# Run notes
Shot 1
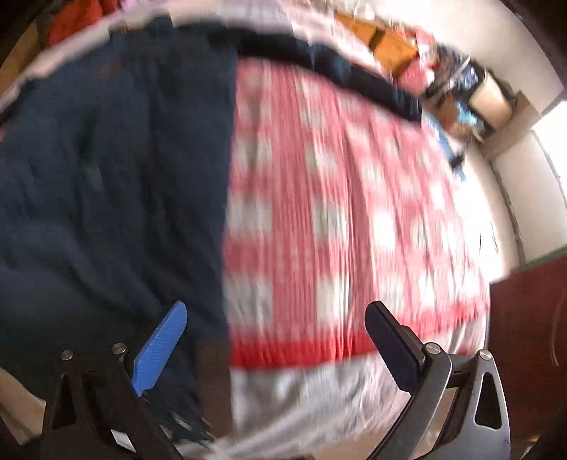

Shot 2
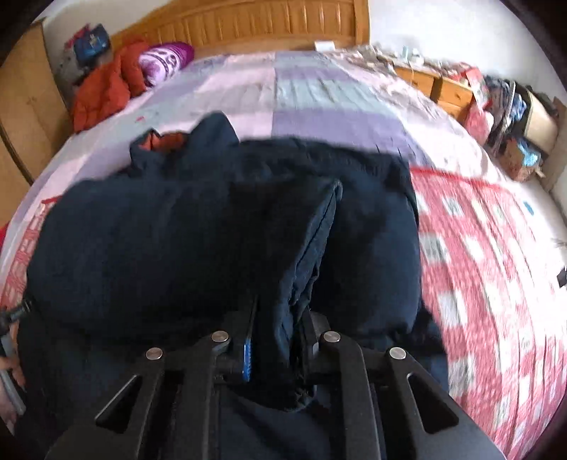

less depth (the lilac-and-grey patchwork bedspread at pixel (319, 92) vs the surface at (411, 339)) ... the surface at (411, 339)
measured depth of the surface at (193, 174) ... 0.247 metres
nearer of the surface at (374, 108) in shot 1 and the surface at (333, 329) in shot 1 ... the surface at (333, 329) in shot 1
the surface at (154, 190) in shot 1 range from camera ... 0.153 metres
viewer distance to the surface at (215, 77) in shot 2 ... 0.738 metres
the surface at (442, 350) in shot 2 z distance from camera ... 0.118 metres
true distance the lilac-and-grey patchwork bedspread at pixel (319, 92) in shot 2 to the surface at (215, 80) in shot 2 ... 0.471 metres
